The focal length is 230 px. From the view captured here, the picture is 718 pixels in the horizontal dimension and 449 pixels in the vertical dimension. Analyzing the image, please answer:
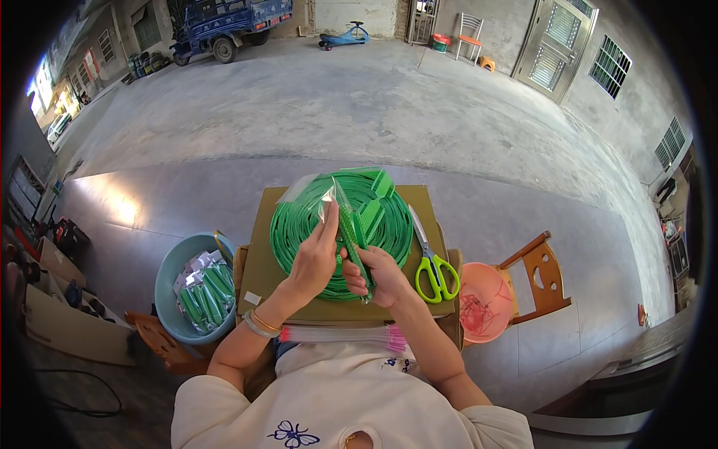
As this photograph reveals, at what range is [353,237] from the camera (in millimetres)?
332

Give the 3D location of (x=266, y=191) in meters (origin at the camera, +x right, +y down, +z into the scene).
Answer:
(-0.236, -0.093, 0.591)

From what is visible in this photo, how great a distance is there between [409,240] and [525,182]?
1.473 metres

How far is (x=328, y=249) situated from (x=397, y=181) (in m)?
1.023

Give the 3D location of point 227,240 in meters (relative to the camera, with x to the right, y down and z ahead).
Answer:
(-0.381, 0.046, 0.624)

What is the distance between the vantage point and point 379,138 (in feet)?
4.800

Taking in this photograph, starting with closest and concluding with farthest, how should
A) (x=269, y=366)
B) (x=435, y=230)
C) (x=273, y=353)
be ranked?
(x=269, y=366)
(x=273, y=353)
(x=435, y=230)

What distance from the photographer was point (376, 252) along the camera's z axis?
1.071ft

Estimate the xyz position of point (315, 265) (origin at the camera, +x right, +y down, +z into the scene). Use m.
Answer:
(-0.048, 0.051, 0.289)

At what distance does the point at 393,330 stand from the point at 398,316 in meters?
0.105

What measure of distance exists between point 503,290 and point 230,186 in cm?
141.6

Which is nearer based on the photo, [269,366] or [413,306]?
[413,306]

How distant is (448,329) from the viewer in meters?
0.454

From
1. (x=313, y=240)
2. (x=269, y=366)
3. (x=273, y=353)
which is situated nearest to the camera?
(x=313, y=240)

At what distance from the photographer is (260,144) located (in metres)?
1.412

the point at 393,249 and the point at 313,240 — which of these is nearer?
the point at 313,240

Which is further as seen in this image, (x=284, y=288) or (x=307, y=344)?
(x=307, y=344)

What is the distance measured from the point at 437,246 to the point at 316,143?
3.841 feet

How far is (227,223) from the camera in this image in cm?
104.5

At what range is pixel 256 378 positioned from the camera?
333 millimetres

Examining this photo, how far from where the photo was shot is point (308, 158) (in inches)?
51.87

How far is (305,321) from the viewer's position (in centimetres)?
41.4

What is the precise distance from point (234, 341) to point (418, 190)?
54.1 cm
